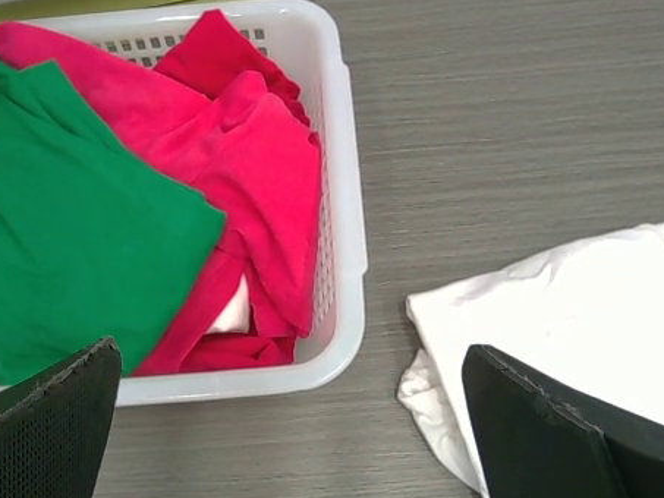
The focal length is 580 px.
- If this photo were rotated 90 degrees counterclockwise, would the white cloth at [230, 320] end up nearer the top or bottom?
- bottom
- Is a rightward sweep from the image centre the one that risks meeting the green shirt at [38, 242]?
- no
